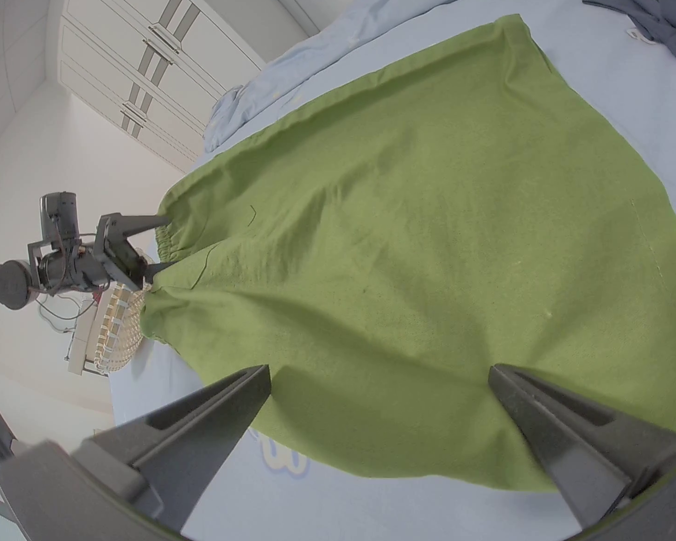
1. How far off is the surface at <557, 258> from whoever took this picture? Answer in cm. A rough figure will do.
7 cm.
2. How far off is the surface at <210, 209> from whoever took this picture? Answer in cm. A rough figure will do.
25 cm.
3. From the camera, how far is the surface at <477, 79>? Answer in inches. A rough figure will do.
5 in.
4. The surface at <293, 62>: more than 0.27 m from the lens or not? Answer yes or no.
Yes.
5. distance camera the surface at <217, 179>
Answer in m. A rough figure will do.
0.23 m.
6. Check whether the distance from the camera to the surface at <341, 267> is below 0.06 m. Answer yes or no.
No.
